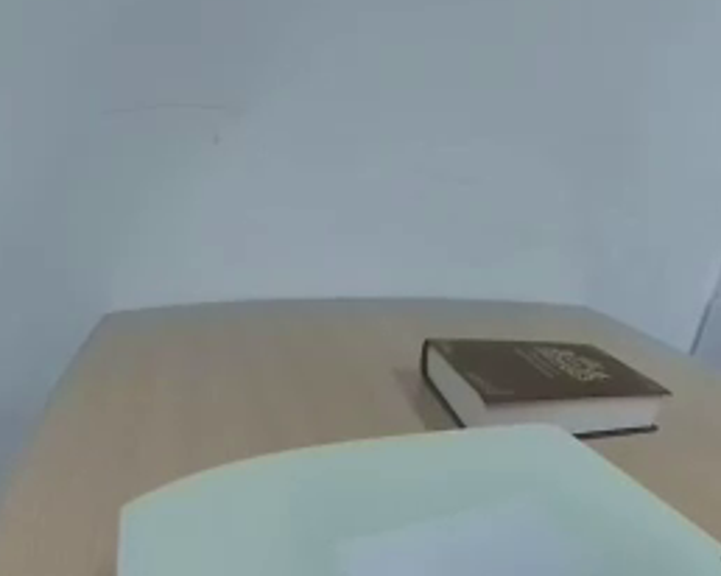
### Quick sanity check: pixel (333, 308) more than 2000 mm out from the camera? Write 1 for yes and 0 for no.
0

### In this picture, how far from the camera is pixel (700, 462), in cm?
Approximately 29.4 cm.

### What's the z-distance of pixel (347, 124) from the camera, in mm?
Approximately 761 mm.

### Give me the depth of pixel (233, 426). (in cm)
Approximately 36.1 cm.

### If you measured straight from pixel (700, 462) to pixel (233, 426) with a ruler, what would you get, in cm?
Approximately 44.2 cm.

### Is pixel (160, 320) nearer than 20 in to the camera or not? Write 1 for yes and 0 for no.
0

